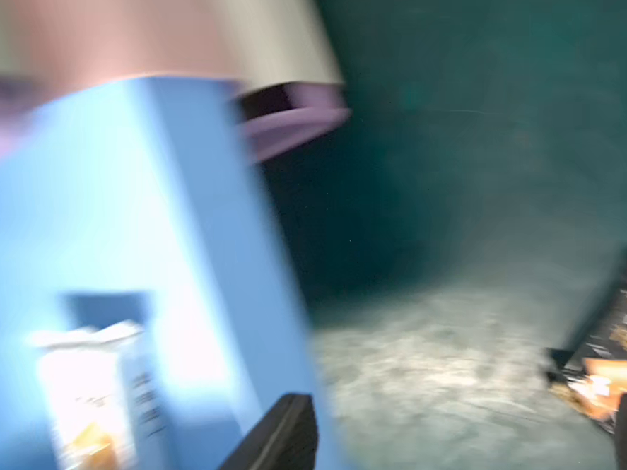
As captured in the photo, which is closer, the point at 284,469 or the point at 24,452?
the point at 284,469

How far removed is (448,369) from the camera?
10.60 inches

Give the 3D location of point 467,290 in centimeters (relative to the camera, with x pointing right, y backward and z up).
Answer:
(8.5, -25.5, -2.9)

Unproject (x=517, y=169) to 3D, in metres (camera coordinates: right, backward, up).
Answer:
(0.105, -0.229, 0.031)

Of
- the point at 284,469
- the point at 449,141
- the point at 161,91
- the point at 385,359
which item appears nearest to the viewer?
the point at 284,469

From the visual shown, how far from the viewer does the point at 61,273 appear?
0.28 m

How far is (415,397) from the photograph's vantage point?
282 millimetres

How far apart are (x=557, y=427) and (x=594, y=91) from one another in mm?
167

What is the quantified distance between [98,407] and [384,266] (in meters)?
0.14

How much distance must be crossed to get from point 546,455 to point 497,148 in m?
0.16

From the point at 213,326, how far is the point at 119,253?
111 mm

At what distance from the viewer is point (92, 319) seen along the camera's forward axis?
0.27 metres

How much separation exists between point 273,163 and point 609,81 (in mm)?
195

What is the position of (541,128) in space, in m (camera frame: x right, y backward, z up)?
(0.116, -0.219, 0.050)

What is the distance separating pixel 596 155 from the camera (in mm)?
209

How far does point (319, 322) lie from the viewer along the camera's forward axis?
30.5cm

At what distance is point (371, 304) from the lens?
0.28 m

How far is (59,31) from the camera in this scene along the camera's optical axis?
16.4 cm

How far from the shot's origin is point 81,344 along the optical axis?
0.26 metres

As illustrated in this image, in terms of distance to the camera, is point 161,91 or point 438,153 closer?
point 161,91

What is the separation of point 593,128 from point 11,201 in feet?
0.95

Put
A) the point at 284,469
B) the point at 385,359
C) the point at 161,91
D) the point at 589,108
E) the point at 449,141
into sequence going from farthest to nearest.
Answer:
the point at 385,359 > the point at 449,141 > the point at 589,108 > the point at 161,91 > the point at 284,469

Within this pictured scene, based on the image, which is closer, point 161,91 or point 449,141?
point 161,91
